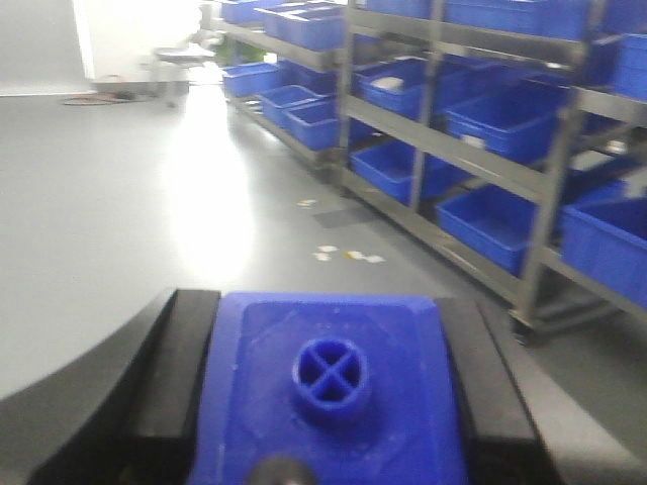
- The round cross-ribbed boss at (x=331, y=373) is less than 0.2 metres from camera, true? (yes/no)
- Yes
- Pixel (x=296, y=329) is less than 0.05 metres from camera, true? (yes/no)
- No
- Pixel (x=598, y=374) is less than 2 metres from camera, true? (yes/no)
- Yes
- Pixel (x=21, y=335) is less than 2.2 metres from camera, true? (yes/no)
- Yes
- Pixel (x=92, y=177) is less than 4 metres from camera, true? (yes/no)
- Yes
